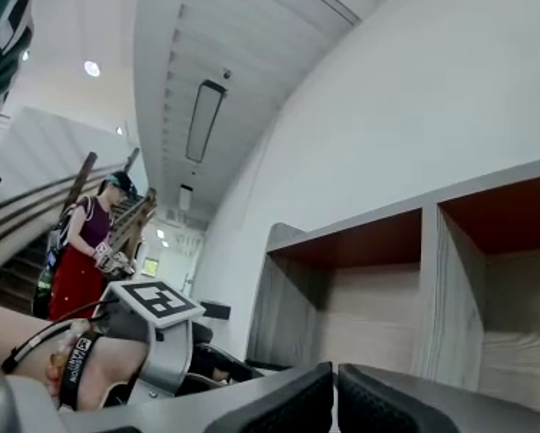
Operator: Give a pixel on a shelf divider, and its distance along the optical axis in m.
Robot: <446, 304>, 0.10 m
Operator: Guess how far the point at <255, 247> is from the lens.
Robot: 1.02 m.
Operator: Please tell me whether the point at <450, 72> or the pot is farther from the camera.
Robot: No pot in this image.
